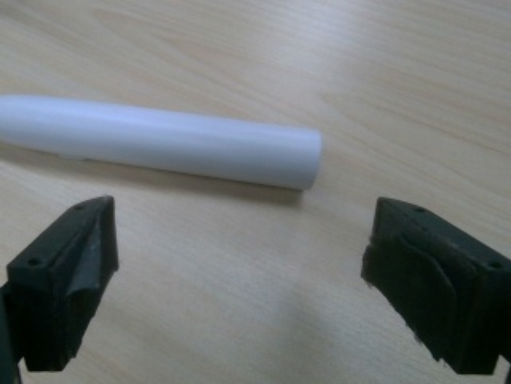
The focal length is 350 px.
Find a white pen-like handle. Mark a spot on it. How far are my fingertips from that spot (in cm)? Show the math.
Where the fingertips would meet: pixel (237, 212), depth ≈ 11.2 cm
White pen-like handle: pixel (206, 146), depth ≈ 14.3 cm
Ahead = object depth - fingertip depth = 14.3 - 11.2 = 3.1 cm
Right of the fingertips ≈ -1.0 cm
Down from the fingertips ≈ -2.5 cm
Distance = √(ahead² + right² + down²) = √(3.1² + (-1.0)² + (-2.5)²) = 4.1 cm
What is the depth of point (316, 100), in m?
0.183
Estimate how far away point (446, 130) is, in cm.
17.7
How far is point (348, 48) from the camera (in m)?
0.203
